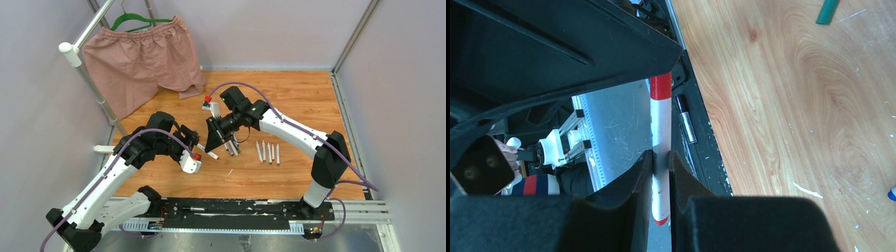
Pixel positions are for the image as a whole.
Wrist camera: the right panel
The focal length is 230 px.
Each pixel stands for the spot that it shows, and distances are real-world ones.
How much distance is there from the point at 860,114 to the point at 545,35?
27.9 centimetres

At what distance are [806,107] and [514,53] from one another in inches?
11.07

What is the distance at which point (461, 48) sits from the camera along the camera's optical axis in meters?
0.082

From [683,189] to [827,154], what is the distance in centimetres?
24.2

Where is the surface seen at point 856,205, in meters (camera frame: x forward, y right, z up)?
(0.238, 0.197, -0.086)

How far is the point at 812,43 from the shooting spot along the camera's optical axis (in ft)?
0.821

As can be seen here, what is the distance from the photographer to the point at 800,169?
0.904 feet

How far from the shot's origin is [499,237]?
0.098 ft

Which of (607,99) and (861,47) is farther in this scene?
(607,99)

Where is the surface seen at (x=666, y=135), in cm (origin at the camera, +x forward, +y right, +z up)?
(13.6, -0.2, -0.7)

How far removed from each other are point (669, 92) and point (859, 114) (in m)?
0.216

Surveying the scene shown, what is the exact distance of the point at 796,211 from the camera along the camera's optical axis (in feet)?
0.106

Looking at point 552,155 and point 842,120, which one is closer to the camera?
point 842,120

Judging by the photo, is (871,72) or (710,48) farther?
(710,48)

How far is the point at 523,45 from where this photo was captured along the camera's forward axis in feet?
0.276

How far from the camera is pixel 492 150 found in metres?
0.170

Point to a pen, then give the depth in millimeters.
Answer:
(660,131), 134 millimeters

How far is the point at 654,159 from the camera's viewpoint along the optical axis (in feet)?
0.419
